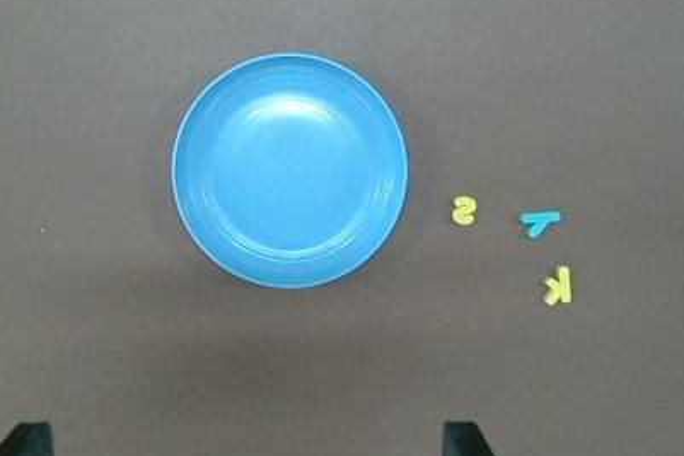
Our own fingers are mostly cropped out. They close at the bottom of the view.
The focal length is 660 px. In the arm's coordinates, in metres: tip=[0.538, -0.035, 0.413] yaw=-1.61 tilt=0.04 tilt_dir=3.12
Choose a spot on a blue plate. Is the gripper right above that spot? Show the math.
Blue plate: at (289, 152)
Going straight down, the gripper lands at: (280, 195)
Offset right in the image: about 0.009 m
Offset up in the image: about 0.037 m
Image right, in the arm's axes = (cos(yaw), sin(yaw)) = (cos(-1.61), sin(-1.61)) = (-0.039, -0.999)
Image up, in the arm's axes = (-sin(yaw), cos(yaw)) = (0.999, -0.039)
Move = offset right * image right + offset up * image up = 0.009 * (-0.039, -0.999) + 0.037 * (0.999, -0.039) = (0.037, -0.010) m
Goal = tip + move = (0.538, -0.035) + (0.037, -0.010) = (0.575, -0.045) m
Distance to move = sqrt(0.037^2 + (-0.010)^2) = 0.038 m
Lined up (within 0.02 m)? 0.038 >= 0.02, so no
